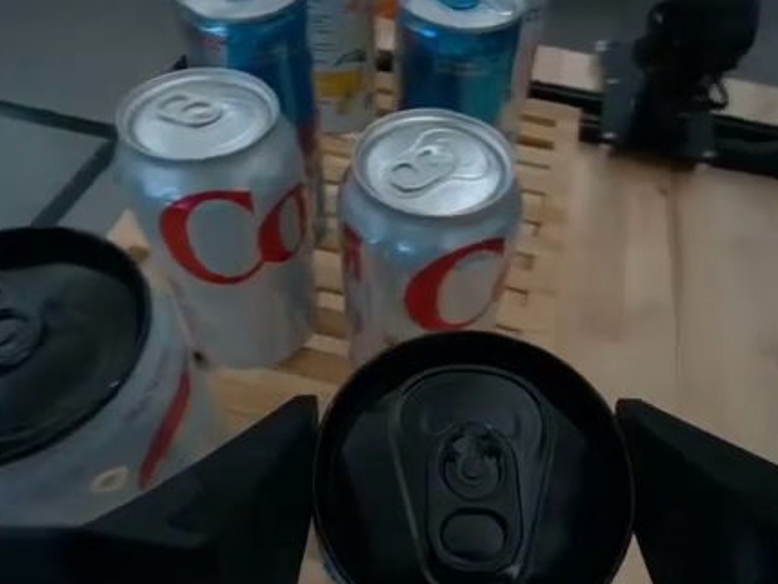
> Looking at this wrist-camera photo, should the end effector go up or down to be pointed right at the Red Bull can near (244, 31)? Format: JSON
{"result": "up"}
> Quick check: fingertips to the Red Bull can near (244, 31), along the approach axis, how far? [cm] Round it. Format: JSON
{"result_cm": 15}
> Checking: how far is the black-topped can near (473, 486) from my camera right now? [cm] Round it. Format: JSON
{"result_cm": 10}
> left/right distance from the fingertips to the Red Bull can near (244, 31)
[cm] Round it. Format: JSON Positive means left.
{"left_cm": 8}
